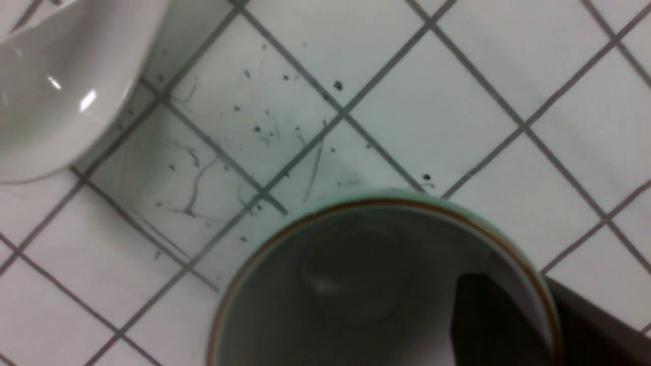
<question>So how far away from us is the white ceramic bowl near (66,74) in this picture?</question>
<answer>roughly 14.8cm</answer>
